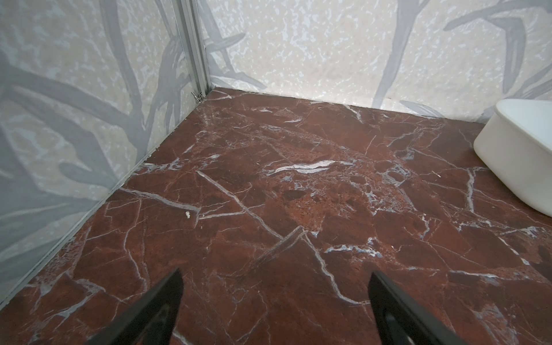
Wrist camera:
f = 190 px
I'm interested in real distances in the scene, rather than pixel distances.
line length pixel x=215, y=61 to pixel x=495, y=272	20.7 inches
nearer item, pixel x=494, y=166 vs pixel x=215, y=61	pixel x=494, y=166
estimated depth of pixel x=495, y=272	7.1 inches
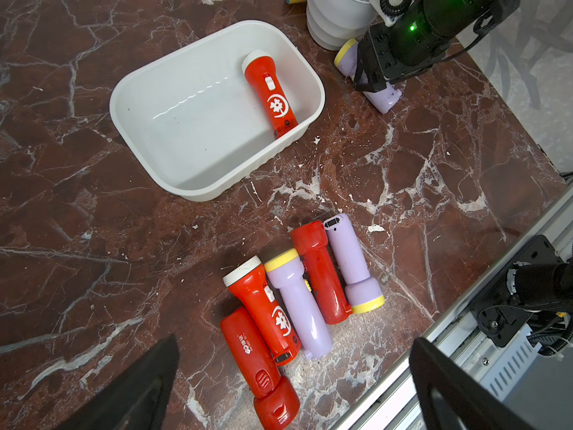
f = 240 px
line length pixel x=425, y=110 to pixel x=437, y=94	2.0 inches
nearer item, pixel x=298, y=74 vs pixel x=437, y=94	pixel x=298, y=74
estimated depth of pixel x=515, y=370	13.6 inches
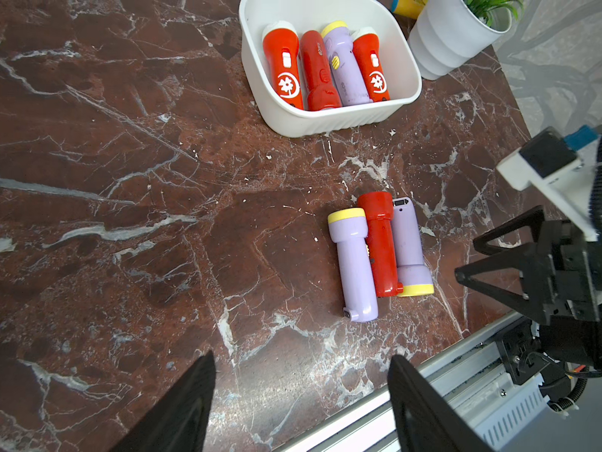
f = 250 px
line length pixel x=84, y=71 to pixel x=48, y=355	10.3 inches
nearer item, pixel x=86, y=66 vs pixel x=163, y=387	pixel x=163, y=387
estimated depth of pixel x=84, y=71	10.5 inches
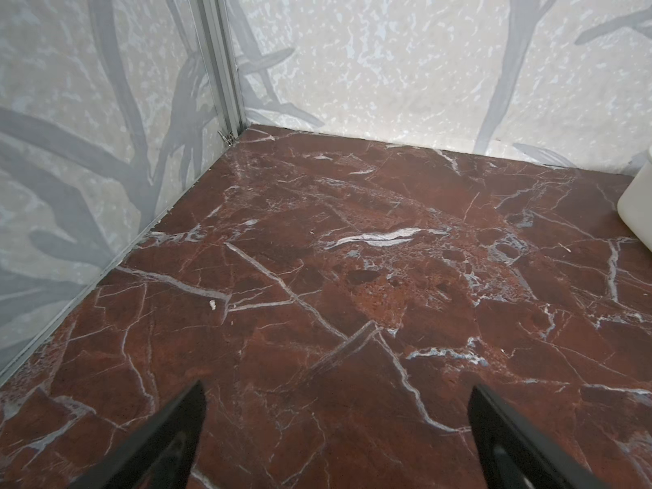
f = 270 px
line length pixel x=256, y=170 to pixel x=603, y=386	14.2 inches
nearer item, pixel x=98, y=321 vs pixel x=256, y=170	pixel x=98, y=321
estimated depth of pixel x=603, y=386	6.9 inches
